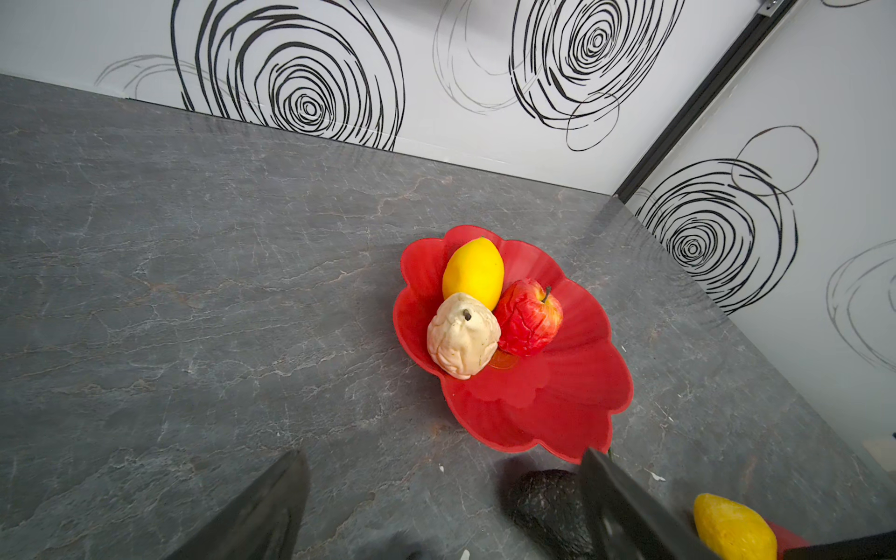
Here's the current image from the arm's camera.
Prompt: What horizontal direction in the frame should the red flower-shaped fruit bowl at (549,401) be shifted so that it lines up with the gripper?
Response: left

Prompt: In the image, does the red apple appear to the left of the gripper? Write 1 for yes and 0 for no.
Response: 0

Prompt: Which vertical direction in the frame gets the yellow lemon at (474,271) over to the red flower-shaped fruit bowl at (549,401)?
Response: down

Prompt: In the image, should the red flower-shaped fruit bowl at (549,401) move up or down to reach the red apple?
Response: up

